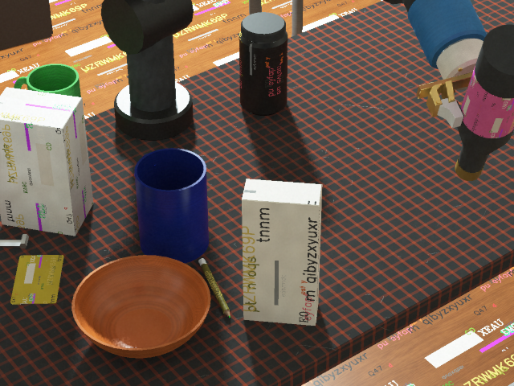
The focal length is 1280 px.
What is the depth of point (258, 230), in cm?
139.0
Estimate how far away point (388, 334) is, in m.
1.490
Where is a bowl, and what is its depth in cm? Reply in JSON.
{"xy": [141, 305], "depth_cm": 148.9}
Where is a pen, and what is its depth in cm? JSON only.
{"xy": [214, 287], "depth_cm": 150.9}
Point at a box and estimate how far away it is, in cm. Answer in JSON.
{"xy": [281, 251], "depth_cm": 140.4}
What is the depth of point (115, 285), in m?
1.490
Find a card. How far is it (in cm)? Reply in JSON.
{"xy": [37, 279], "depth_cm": 153.1}
